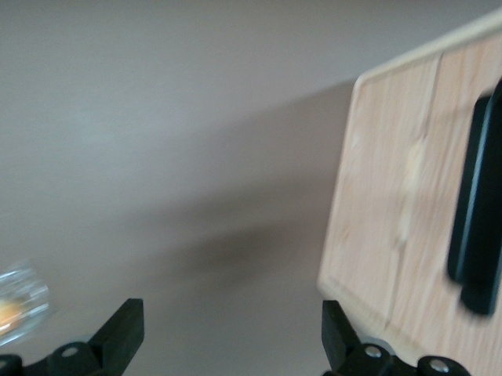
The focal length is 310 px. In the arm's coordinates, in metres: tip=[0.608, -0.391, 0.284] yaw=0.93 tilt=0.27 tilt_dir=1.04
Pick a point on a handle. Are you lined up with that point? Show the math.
Handle: pixel (474, 258)
Where the gripper would land: (191, 203)
Error right in the picture ≈ 0.200 m
Error up in the picture ≈ -0.013 m
Picture right, in the arm's axes = (cos(yaw), sin(yaw)) = (cos(0.93), sin(0.93)) = (0.598, 0.802)
Picture up, in the arm's axes = (-sin(yaw), cos(yaw)) = (-0.802, 0.598)
Move = error right × picture right + error up × picture up = 0.200 × (0.598, 0.802) + (-0.013) × (-0.802, 0.598) = (0.130, 0.153) m
Target = tip + move = (0.608, -0.391) + (0.130, 0.153) = (0.738, -0.238) m
Length of the move = √(0.130² + 0.153²) = 0.201 m
Lined up (within 0.02 m)? 0.201 ≥ 0.02, so no
